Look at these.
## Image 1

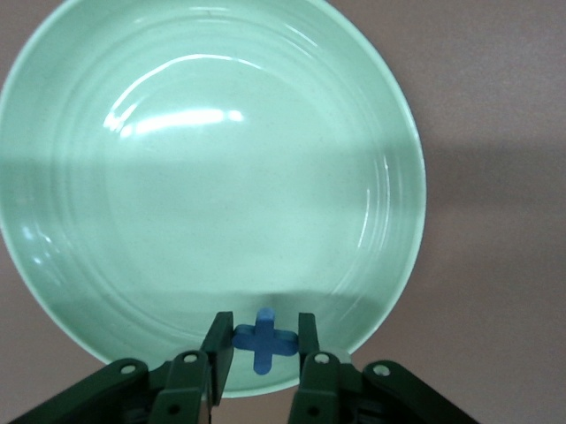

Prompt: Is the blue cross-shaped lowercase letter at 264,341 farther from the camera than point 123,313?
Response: Nope.

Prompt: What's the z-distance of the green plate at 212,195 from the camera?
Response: 6.9 inches.

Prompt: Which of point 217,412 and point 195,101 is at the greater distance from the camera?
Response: Point 217,412.

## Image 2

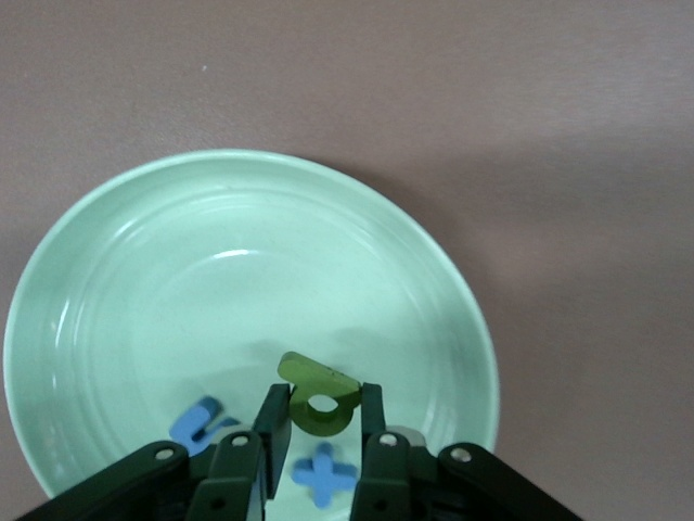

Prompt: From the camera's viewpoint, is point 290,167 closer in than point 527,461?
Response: Yep.

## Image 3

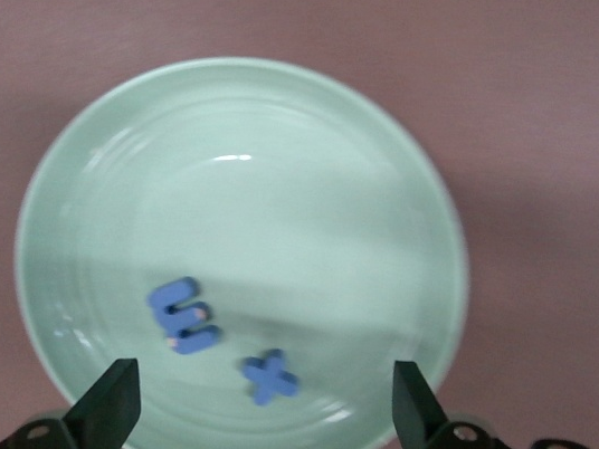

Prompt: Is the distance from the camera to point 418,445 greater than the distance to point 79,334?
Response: Nope.

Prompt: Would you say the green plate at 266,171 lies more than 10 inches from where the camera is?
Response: Nope.

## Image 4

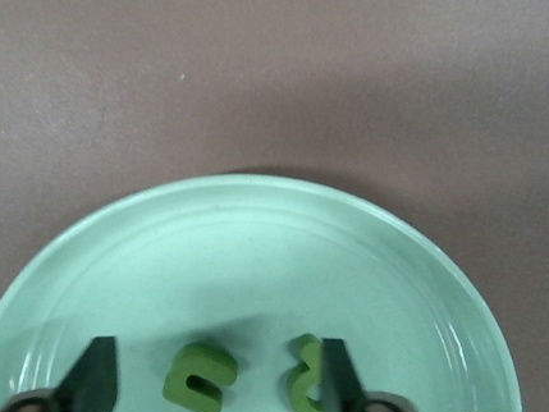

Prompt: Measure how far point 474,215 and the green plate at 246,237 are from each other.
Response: 3.5 inches.

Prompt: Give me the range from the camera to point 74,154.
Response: 7.3 inches.

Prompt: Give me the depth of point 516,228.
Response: 7.7 inches.

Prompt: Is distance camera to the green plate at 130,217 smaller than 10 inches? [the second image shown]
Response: Yep.

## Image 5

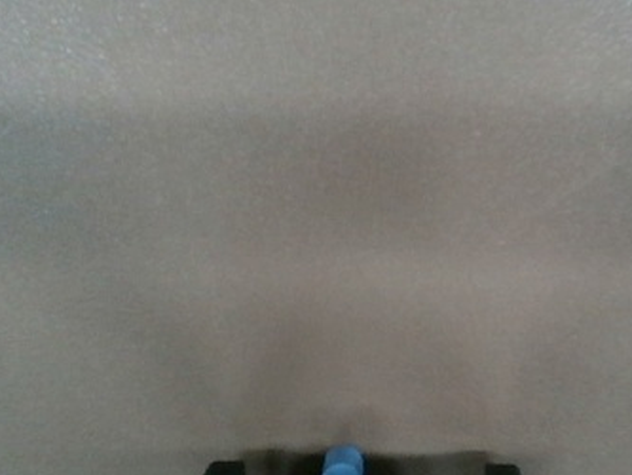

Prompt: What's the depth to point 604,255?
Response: 5.6 inches.

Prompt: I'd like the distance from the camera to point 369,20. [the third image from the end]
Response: 7.5 inches.

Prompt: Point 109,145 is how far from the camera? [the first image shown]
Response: 6.8 inches.

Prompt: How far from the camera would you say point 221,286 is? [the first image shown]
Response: 7.3 inches.

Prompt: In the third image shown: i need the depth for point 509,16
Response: 7.3 inches.

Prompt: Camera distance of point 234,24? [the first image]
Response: 5.9 inches.

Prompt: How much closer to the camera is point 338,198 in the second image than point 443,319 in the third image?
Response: 1.4 inches.

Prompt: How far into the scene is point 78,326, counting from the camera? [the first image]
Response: 7.0 inches.

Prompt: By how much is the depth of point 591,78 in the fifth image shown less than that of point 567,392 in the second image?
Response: 2.0 inches.

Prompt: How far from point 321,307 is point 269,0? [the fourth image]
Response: 4.6 inches.

